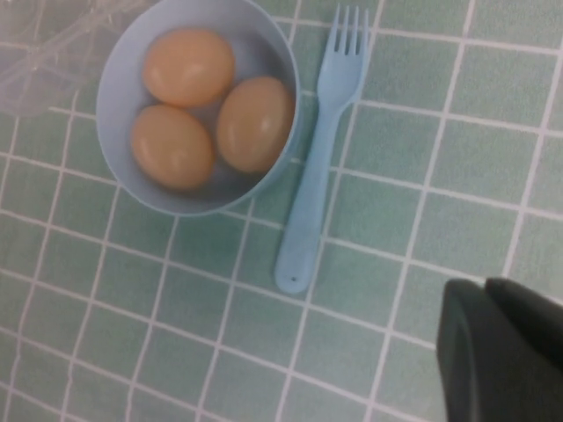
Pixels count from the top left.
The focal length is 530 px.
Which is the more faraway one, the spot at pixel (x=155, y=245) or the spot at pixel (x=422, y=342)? The more distant is the spot at pixel (x=155, y=245).
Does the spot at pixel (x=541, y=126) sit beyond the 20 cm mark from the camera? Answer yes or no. yes
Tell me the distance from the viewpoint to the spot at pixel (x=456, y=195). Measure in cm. The depth is 28.0 cm.
